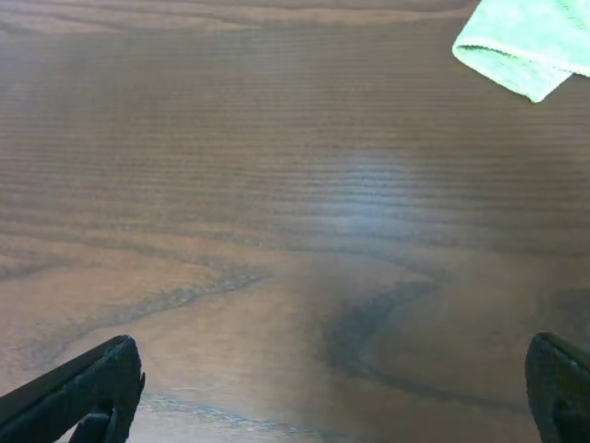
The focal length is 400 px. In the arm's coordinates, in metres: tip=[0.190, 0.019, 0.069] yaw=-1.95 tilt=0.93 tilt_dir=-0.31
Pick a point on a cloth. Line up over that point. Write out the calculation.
Cloth: at (531, 42)
Spot straight below the gripper: (344, 397)
Gap right in the image: about 0.117 m
Gap up in the image: about 0.197 m
Image right, in the arm's axes = (cos(yaw), sin(yaw)) = (cos(-1.95), sin(-1.95)) = (-0.370, -0.929)
Image up, in the arm's axes = (-sin(yaw), cos(yaw)) = (0.929, -0.370)
Move = gap right * image right + gap up * image up = 0.117 * (-0.370, -0.929) + 0.197 * (0.929, -0.370) = (0.140, -0.182) m
Target = tip + move = (0.190, 0.019) + (0.140, -0.182) = (0.330, -0.163) m
Distance to move = sqrt(0.140^2 + (-0.182)^2) = 0.230 m
Lined up to begin with (within 0.02 m)? 0.230 >= 0.02, so no
